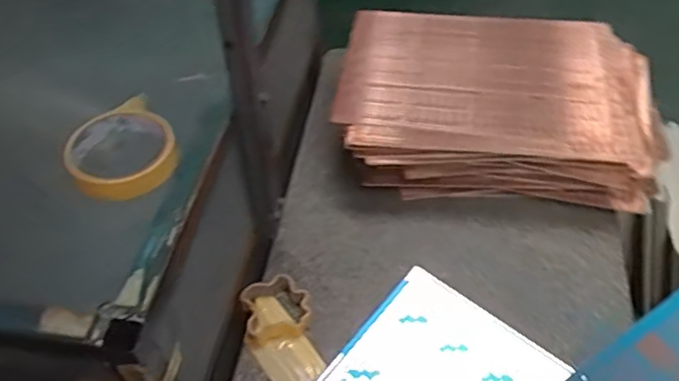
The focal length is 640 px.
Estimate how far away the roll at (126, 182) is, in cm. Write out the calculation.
Edges: (73, 179), (171, 127)
Real size ≈ 9.3 cm
Size in the image = √((171 - 73)² + (179 - 127)²) = 111 px
Depth = focal length · real size / size in the image = 640 · 9.3 / 111 = 53.6 cm
